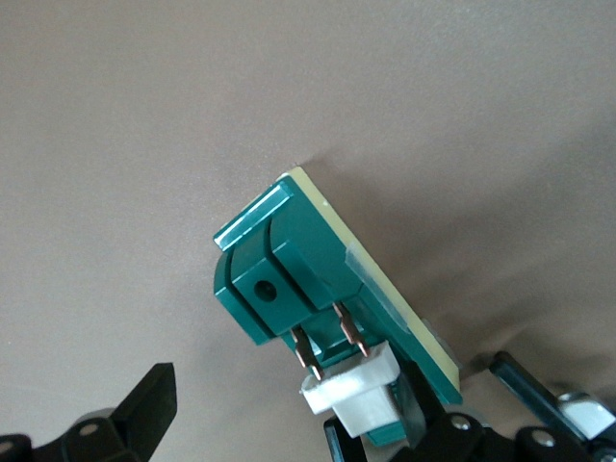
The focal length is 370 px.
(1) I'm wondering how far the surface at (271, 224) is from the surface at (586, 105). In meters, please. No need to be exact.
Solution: 0.12 meters.
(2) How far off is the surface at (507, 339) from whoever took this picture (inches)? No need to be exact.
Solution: 6 inches.
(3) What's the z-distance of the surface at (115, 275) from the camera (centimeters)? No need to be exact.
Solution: 22 centimeters.
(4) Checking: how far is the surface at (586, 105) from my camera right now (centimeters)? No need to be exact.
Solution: 13 centimeters.
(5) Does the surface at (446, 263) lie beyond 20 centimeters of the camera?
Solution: No.
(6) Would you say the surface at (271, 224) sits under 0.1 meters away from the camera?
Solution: No.
